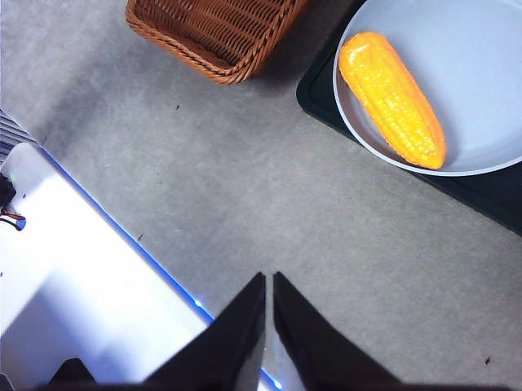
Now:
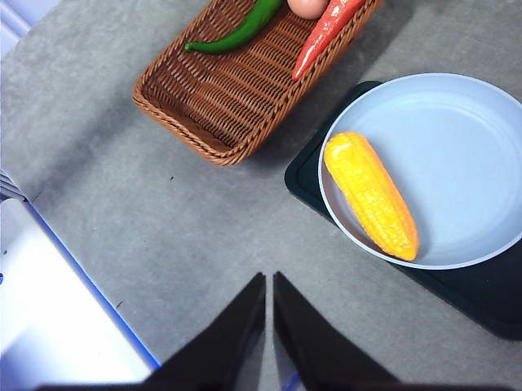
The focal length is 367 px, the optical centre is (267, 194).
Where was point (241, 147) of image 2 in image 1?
[247, 62]
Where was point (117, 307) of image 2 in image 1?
[138, 240]
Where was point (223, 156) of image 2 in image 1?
[227, 74]
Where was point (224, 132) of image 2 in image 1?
[228, 50]
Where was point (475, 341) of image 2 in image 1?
[507, 248]
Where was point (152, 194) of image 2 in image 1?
[159, 125]
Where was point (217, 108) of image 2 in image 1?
[218, 24]
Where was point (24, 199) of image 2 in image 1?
[34, 143]
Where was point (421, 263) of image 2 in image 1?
[448, 170]
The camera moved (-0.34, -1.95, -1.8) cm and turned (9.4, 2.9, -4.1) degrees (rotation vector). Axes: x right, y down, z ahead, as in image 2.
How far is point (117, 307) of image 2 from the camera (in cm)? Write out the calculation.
Same point in image 1: (138, 240)
Lens distortion: small
With the camera's turn undone = (138, 240) rotated by (-9.4, -2.9, 4.1) degrees = (107, 294)
Shift in y = 294 − 307 = -13 px
Pixels from centre = 294 − 194 = 100 px
Depth = (focal length × move down − pixels from centre × move ahead) ÷ shift = (367 × (-1.95) − 100 × (-1.8)) ÷ (-13) = (-715.65 − (-180)) ÷ (-13) = -535.65 ÷ (-13) = 41.2 cm
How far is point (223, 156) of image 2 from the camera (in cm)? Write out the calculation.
Same point in image 1: (227, 74)
Lens distortion: small
With the camera's turn undone = (227, 74) rotated by (-9.4, -2.9, 4.1) degrees = (216, 134)
Shift in y = 134 − 156 = -22 px
Pixels from centre = 134 − 194 = -60 px
Depth = (focal length × move down − pixels from centre × move ahead) ÷ shift = (367 × (-1.95) − (-60) × (-1.8)) ÷ (-22) = (-715.65 − 108) ÷ (-22) = -823.65 ÷ (-22) = 37.4 cm
